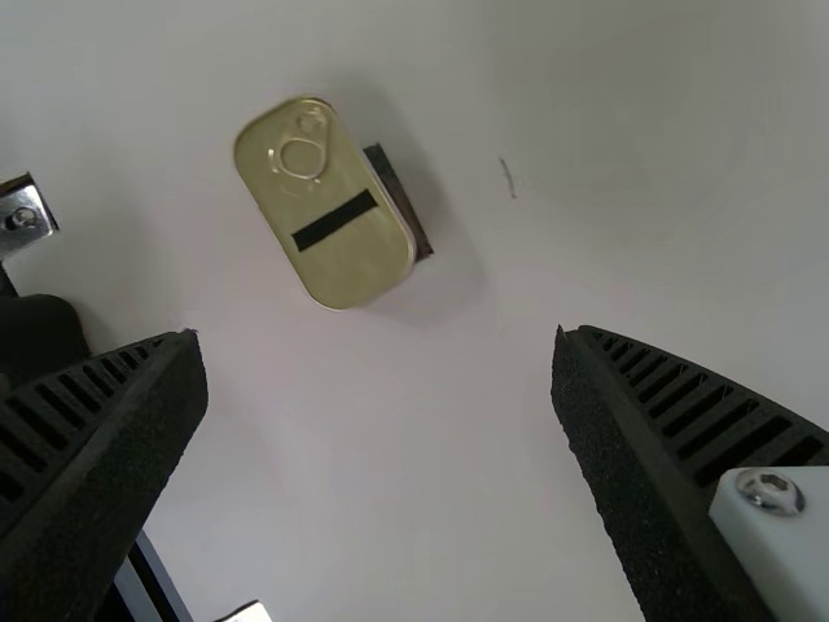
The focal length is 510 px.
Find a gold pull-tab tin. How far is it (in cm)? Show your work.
Location: (338, 226)
Opposite edges: (270, 112), (378, 293)
Apparent size = √((378 - 270)² + (293 - 112)²) = 211 px
Real size ≈ 9.8 cm
Depth = focal length · real size / apparent size = 510 · 9.8 / 211 = 23.7 cm
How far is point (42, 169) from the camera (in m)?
0.29
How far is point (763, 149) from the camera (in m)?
0.28
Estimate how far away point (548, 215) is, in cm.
28.4
